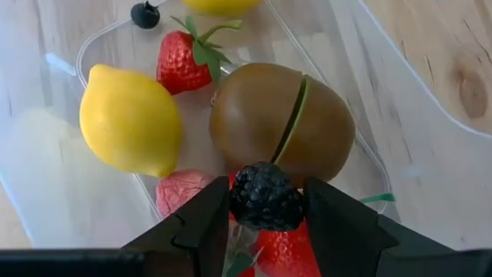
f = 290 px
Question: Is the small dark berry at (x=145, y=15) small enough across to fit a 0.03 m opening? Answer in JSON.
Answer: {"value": true}

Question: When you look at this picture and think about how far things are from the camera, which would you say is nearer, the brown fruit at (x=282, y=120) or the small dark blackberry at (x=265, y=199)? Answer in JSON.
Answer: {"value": "small dark blackberry"}

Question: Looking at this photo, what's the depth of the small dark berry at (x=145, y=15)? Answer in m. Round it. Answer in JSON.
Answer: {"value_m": 0.16}

